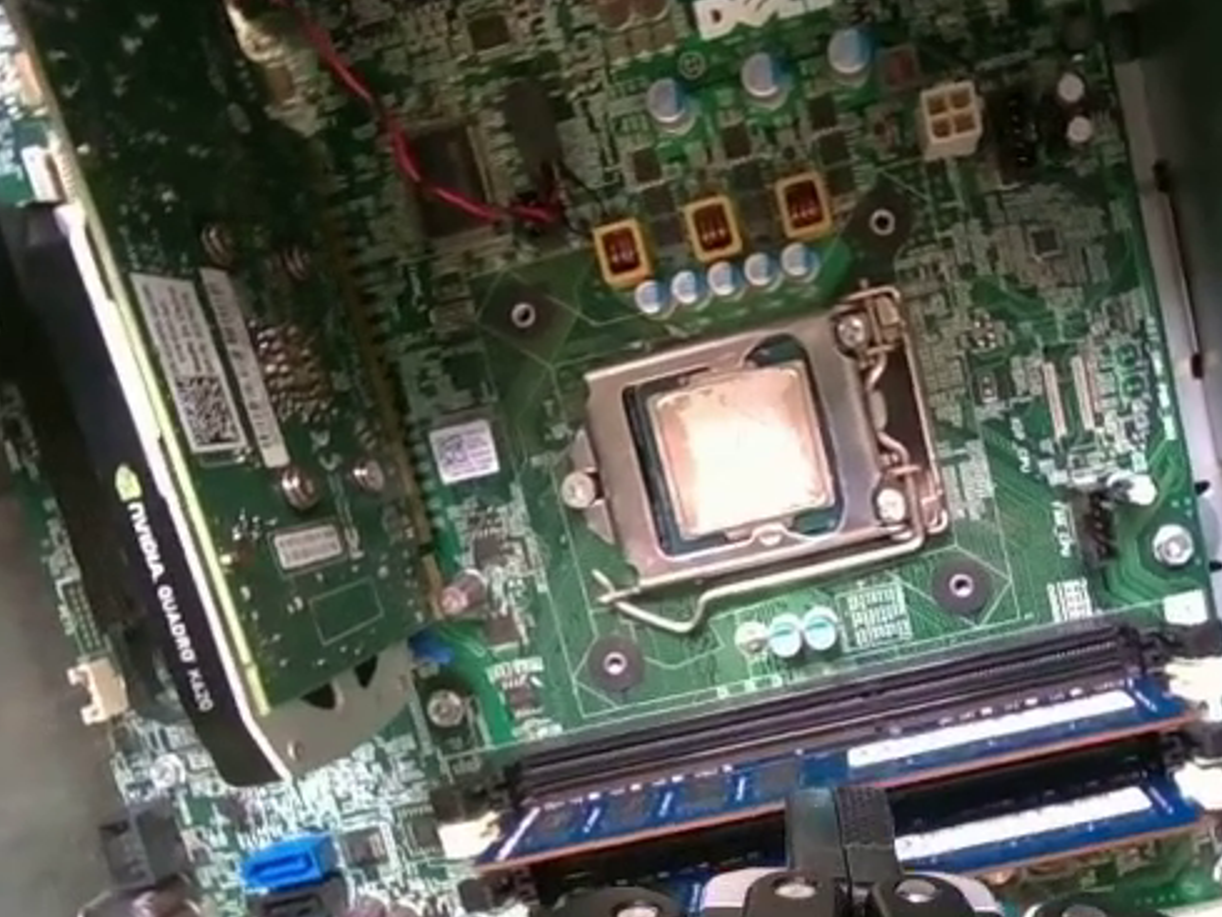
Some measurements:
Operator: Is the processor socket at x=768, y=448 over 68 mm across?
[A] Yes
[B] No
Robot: [B] No
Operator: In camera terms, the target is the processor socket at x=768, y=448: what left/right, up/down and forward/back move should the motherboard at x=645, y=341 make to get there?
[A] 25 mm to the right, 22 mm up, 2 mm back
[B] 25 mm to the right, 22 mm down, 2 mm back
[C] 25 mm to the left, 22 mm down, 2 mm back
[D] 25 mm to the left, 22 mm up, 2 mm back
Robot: [B] 25 mm to the right, 22 mm down, 2 mm back
